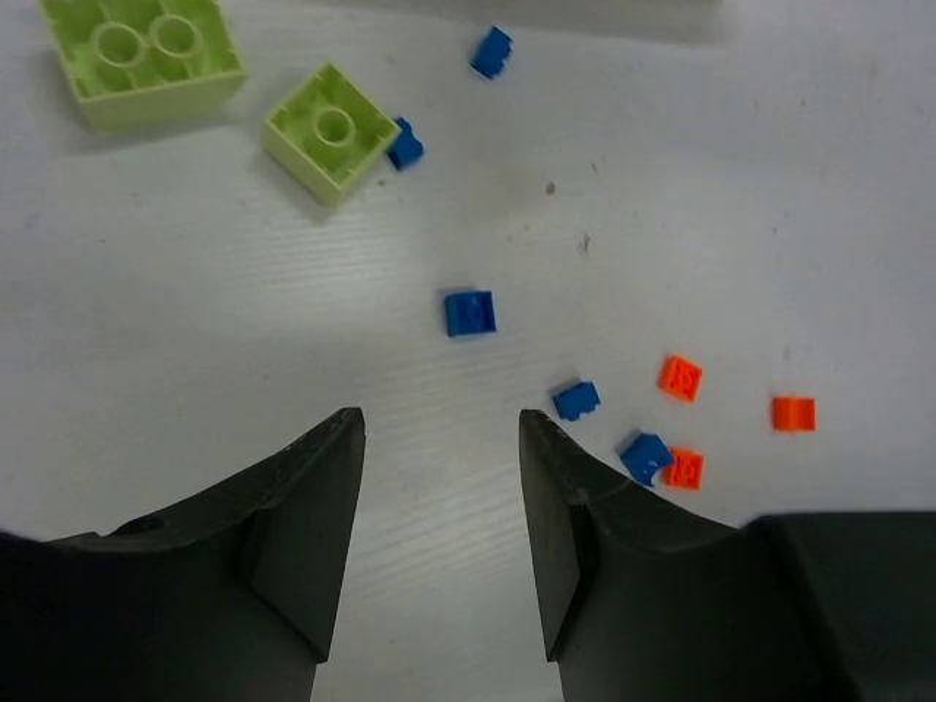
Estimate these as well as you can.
Where does the lime-green brick at pixel (144,62) sit, left or right, with respect to the gripper?
[A] left
[B] right
A
How much left-right adjustment before the fingers are lined up with the blue brick at pixel (470,310)?
right 0.6 centimetres
please estimate depth for the lime-green brick at pixel (144,62)
[A] 16.8 centimetres
[B] 9.0 centimetres
[C] 4.8 centimetres
A
